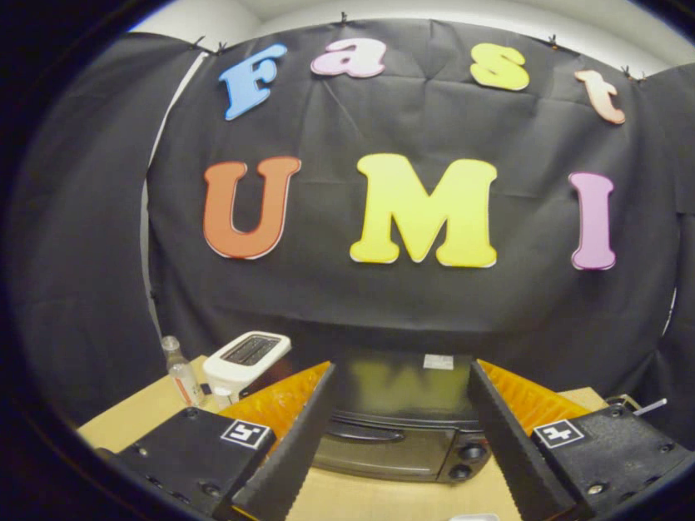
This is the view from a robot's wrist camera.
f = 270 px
[INFO] the point at (595, 357) depth: 0.46 metres
[INFO] the white pop-up toaster at pixel (246, 359) z distance from camera: 0.47 metres
[INFO] est. distance the white pop-up toaster at pixel (246, 359) to the point at (468, 275): 0.53 metres
[INFO] camera proximity the black toaster oven at pixel (399, 429) vs the point at (533, 234): The black toaster oven at pixel (399, 429)
[INFO] viewer distance to the point at (499, 192): 0.56 metres
[INFO] the black toaster oven at pixel (399, 429) distance from the point at (499, 192): 0.61 metres
[INFO] the point at (247, 344) z-depth: 0.54 metres
[INFO] the point at (414, 280) depth value: 0.61 metres
